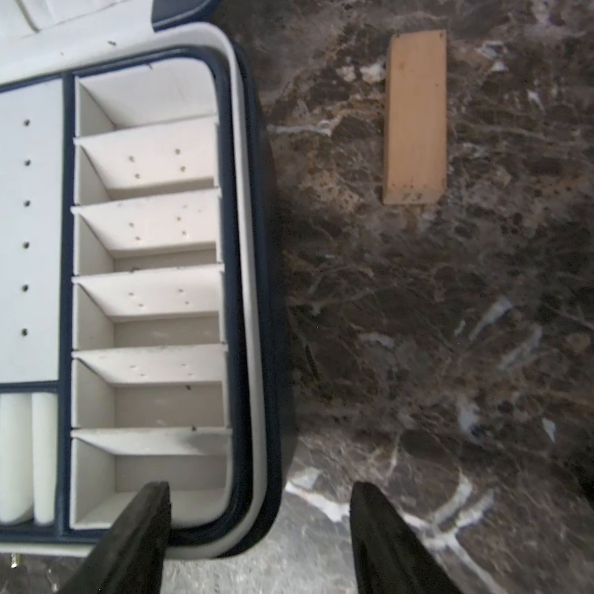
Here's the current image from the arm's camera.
The maximum extent of the small wooden block is roughly 76 mm.
The estimated width of the small wooden block is 26 mm.
Along the camera's viewing axis, the small wooden block is 150 mm out.
